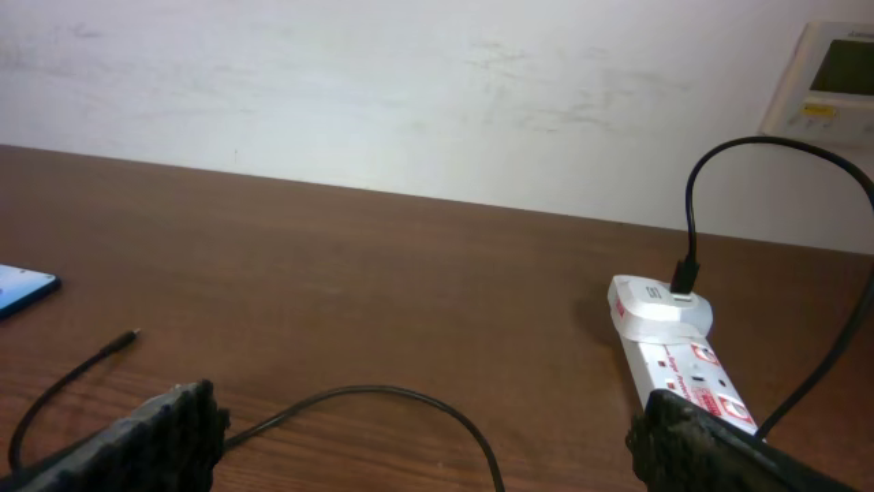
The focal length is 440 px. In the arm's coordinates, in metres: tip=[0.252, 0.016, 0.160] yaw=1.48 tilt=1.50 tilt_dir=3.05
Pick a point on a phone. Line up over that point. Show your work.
Phone: pixel (25, 284)
Going straight down, the gripper lands: below the picture
Error right in the picture ≈ -0.342 m
Error up in the picture ≈ 0.243 m
Picture right, in the arm's axes = (cos(yaw), sin(yaw)) = (cos(1.48), sin(1.48)) = (0.091, 0.996)
Picture up, in the arm's axes = (-sin(yaw), cos(yaw)) = (-0.996, 0.091)
Move = error right * picture right + error up * picture up = -0.342 * (0.091, 0.996) + 0.243 * (-0.996, 0.091) = (-0.273, -0.319) m
New position = tip + move = (0.252, 0.016) + (-0.273, -0.319) = (-0.021, -0.303) m
Length of the move = sqrt((-0.273)^2 + (-0.319)^2) = 0.420 m
Lined up before the move (within 0.02 m)? 0.420 >= 0.02, so no
